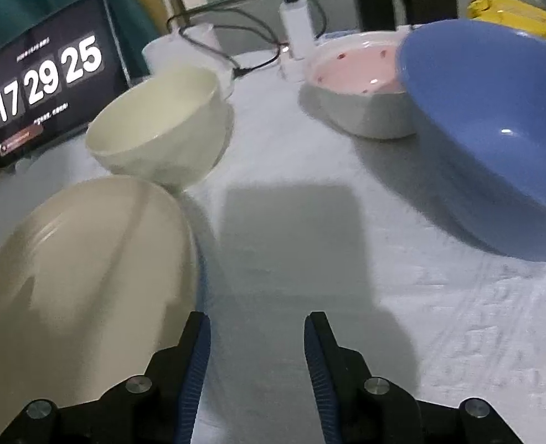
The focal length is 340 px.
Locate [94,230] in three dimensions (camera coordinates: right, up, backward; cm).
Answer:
(-13.7, -0.6, -23.8)

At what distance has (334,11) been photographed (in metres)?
0.475

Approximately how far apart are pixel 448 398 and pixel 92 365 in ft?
0.661

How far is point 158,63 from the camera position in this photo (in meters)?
0.353

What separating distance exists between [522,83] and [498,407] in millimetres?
201

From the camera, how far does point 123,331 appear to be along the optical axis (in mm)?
187

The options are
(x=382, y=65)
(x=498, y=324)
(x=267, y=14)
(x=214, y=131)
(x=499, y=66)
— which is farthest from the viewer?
(x=267, y=14)

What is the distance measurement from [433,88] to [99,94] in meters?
0.383

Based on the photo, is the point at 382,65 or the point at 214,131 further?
the point at 382,65

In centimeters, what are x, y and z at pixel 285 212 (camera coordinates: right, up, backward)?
(0.8, 0.7, -22.9)

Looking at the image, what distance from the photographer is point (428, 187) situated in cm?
21.4

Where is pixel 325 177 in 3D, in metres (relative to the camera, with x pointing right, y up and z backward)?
(0.038, 0.032, -0.242)

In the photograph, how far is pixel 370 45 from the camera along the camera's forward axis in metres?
0.271

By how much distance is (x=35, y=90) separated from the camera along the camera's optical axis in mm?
359

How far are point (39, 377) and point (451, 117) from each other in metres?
0.323

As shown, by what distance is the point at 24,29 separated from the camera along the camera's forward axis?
344 millimetres

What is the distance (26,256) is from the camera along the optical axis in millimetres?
223

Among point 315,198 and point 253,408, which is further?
point 315,198

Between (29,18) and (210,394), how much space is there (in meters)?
0.544

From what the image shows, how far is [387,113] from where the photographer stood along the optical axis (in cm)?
20.9

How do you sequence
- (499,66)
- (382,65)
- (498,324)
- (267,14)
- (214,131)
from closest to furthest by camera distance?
(498,324) → (499,66) → (214,131) → (382,65) → (267,14)

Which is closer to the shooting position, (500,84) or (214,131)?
(500,84)

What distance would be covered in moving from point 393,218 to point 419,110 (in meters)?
0.094
